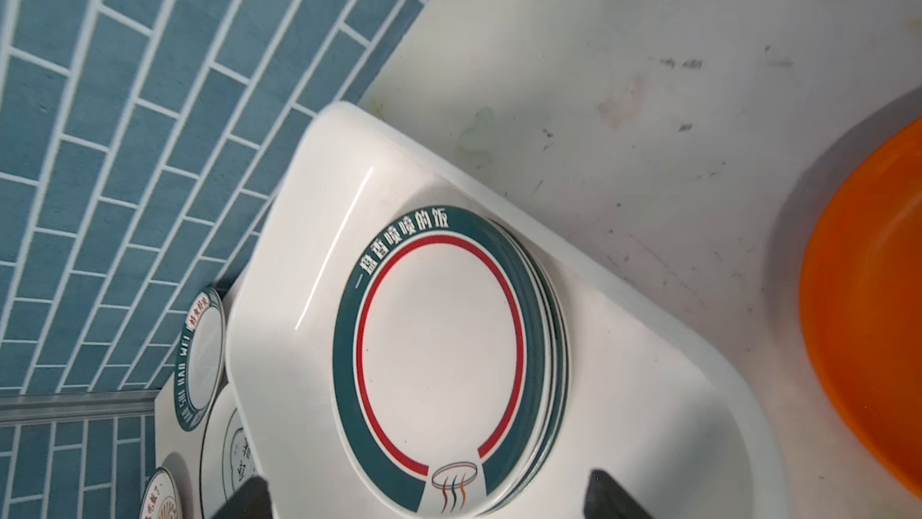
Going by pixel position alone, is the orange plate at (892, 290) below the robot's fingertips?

no

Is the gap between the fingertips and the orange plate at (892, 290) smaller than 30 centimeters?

yes

